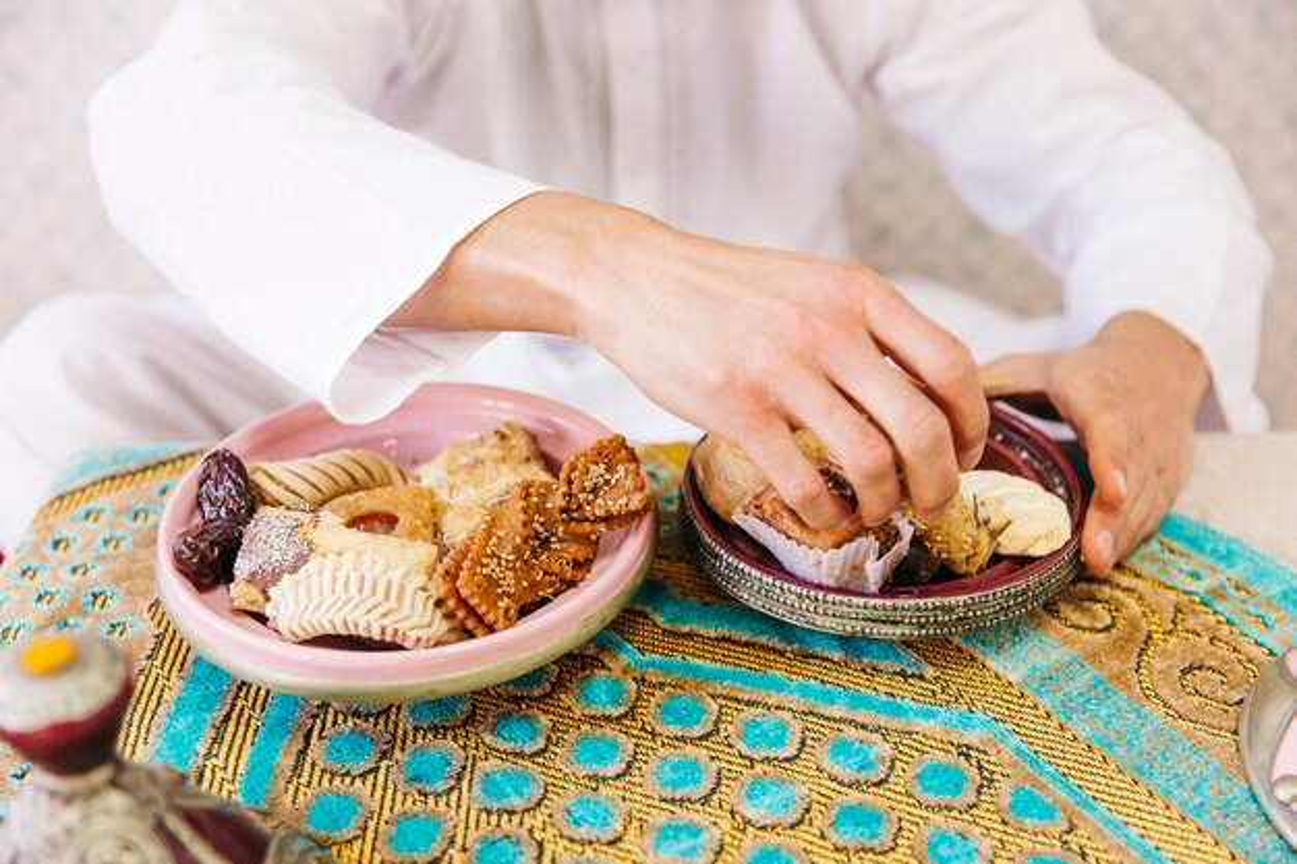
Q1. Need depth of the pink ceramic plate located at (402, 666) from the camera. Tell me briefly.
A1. About 72.4 centimetres from the camera.

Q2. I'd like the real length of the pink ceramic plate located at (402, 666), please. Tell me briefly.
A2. 20.0 centimetres or so.

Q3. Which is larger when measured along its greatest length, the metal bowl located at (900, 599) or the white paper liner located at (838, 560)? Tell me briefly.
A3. The metal bowl is larger.

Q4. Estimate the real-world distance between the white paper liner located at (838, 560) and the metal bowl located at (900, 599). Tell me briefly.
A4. roughly 3.1 centimetres

